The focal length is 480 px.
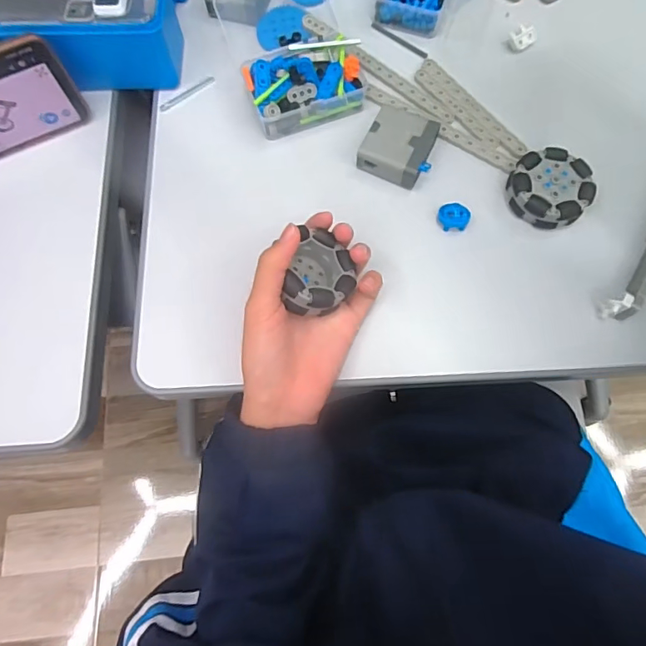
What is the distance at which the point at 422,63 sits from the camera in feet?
1.377

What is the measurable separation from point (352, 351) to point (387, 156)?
156 millimetres

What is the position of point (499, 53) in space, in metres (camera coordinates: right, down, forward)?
(0.161, -0.247, 0.428)

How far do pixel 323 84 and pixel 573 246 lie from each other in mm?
240

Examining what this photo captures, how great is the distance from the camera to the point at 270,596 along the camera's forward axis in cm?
32.7

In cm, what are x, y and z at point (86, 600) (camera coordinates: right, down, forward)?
(-41.4, 48.4, 87.4)

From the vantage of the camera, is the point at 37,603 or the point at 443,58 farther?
the point at 37,603

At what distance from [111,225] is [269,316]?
187mm

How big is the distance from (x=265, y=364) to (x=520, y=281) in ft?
0.733

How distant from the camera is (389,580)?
0.316m

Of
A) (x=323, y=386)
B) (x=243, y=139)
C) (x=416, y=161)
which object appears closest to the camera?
(x=323, y=386)

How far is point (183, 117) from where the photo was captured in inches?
16.18

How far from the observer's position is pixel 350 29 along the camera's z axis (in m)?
0.433

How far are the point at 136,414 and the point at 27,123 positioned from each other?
0.687 metres

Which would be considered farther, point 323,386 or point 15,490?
point 15,490

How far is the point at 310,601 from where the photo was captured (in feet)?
1.089

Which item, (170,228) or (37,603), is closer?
(170,228)

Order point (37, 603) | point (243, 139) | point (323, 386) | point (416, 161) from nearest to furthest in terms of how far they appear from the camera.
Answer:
point (323, 386)
point (416, 161)
point (243, 139)
point (37, 603)

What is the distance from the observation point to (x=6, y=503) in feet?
2.944

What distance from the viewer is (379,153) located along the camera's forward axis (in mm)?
374

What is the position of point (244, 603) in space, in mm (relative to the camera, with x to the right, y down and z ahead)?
(-52, 183, 328)

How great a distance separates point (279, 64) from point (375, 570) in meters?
0.387

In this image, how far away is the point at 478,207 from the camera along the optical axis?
1.256ft
